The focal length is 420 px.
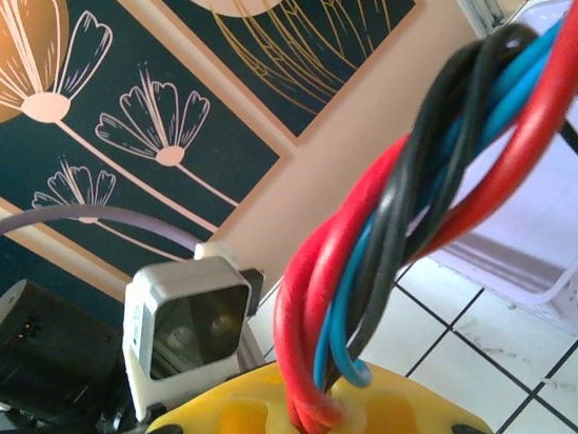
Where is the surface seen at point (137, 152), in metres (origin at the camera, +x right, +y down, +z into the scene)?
(-0.223, -0.095, 0.624)

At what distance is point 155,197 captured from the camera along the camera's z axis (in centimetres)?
65.1

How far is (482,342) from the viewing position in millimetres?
368

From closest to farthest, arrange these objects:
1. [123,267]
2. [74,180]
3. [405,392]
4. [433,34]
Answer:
[405,392], [74,180], [123,267], [433,34]

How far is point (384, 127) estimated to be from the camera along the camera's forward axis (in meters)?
0.746

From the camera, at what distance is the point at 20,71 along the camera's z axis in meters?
0.549

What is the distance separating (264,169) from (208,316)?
1.773 feet

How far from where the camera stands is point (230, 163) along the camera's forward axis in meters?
0.676

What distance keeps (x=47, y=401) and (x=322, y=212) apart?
58.0cm

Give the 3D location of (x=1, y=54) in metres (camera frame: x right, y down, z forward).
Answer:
(-0.360, -0.204, 0.538)

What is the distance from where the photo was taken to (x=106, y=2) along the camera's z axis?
1.836 feet

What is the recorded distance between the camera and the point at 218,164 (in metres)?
0.670

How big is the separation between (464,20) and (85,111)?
651mm

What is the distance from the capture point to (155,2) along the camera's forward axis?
0.578 m

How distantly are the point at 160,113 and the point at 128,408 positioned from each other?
1.604ft

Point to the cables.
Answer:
(412, 233)

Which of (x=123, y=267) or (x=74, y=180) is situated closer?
(x=74, y=180)

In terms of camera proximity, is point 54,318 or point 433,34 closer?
point 54,318
